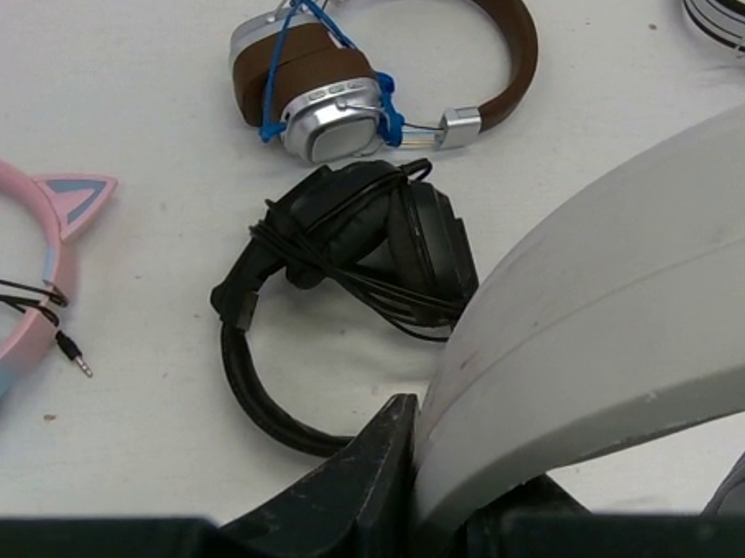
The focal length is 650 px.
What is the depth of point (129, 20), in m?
0.466
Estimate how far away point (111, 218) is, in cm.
42.9
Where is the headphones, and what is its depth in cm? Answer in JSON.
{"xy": [300, 71], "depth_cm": 39.5}
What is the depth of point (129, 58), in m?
0.459
